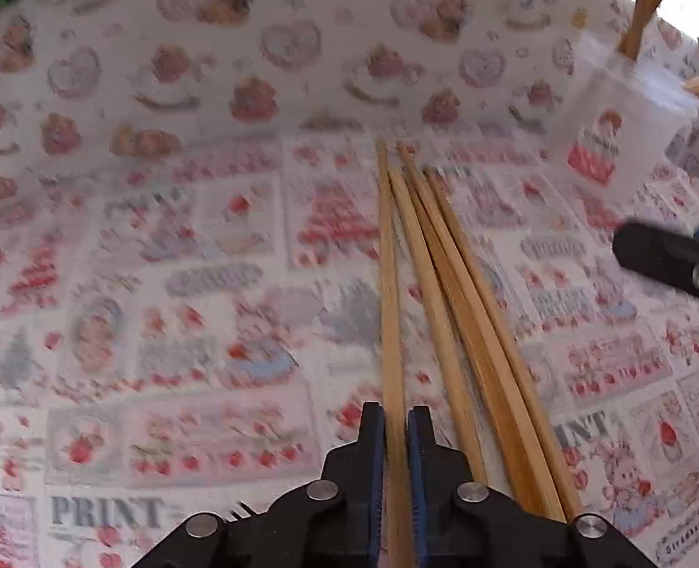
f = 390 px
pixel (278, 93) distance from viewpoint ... 22.3cm
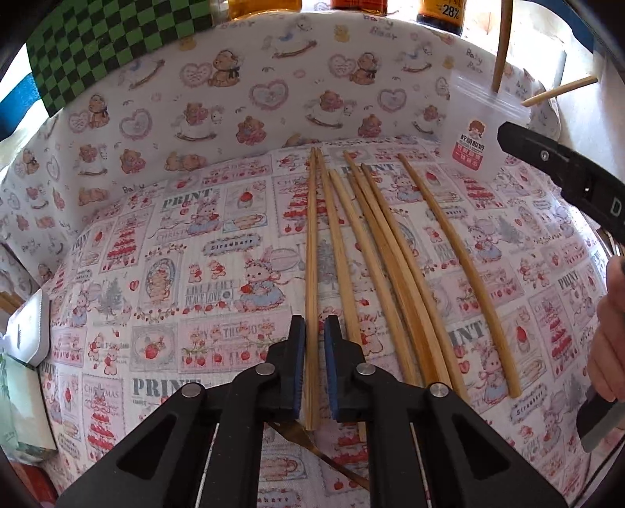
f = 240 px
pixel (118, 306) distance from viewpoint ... 14.0cm
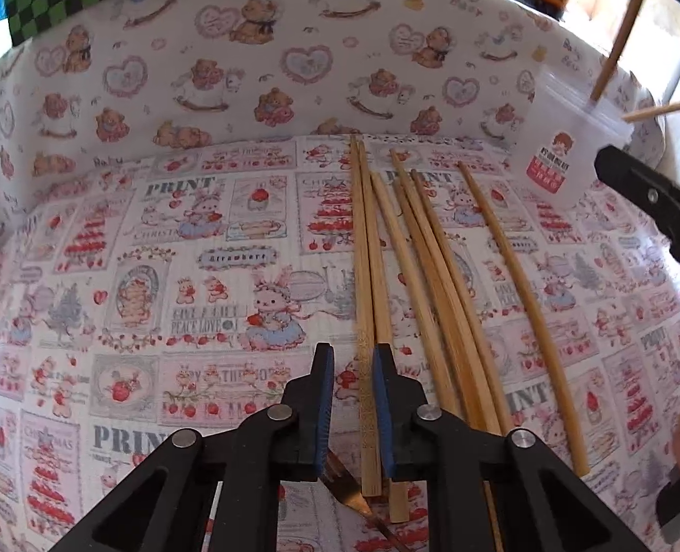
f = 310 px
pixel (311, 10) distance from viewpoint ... 14.8cm
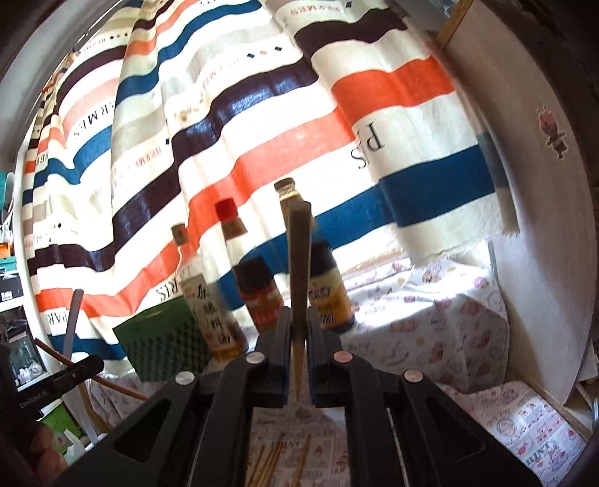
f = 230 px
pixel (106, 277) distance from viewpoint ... 41.0cm
